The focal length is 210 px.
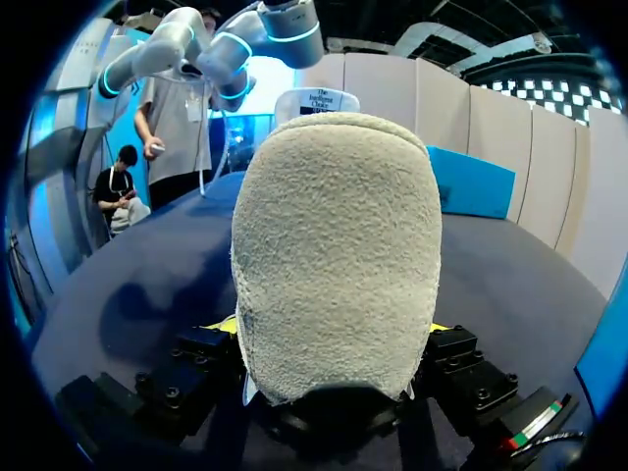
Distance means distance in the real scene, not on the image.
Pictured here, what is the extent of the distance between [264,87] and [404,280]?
2082 millimetres

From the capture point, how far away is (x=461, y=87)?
1.381 meters

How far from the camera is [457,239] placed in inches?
11.25

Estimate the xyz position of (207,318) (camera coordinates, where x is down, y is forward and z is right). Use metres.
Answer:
(0.061, 0.136, -0.095)

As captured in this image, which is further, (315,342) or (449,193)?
(449,193)

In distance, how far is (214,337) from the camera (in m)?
0.070

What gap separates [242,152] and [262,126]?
37.3cm

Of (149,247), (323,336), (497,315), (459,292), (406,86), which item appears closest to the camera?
(323,336)

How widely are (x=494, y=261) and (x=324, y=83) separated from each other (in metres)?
2.032

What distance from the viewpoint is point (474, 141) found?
163.5 cm

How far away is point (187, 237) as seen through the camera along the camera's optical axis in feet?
0.847

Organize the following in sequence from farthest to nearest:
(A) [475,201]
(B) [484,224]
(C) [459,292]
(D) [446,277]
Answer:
(A) [475,201]
(B) [484,224]
(D) [446,277]
(C) [459,292]

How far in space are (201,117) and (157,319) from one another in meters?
1.106

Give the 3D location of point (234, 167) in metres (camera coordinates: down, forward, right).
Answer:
(-0.803, 1.978, -1.018)

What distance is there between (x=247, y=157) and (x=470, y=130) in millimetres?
2464

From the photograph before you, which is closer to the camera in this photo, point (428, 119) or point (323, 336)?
point (323, 336)

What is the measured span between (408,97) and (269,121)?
4.326 feet

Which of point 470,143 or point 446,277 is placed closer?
point 446,277

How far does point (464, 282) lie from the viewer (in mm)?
189

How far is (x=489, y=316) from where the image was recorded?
139 millimetres

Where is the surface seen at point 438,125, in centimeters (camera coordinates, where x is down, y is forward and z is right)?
(-110.7, 154.1, 104.8)

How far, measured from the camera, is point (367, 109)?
157.3 cm

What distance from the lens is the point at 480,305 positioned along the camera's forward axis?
153 mm
